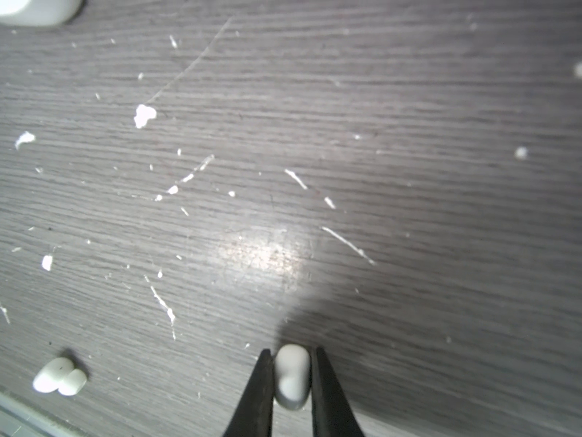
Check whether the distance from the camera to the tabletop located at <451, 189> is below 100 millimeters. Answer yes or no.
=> yes
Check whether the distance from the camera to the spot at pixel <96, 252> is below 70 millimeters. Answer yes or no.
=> no
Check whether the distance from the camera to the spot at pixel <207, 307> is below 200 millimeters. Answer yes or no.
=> yes
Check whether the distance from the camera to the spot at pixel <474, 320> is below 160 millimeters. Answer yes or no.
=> yes
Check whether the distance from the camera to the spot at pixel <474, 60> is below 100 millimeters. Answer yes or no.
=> yes
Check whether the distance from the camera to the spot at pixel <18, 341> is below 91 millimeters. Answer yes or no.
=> no
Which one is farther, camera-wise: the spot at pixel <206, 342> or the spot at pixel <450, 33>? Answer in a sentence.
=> In terms of distance to the camera, between the spot at pixel <206, 342> and the spot at pixel <450, 33> the larger belongs to the spot at pixel <206, 342>.
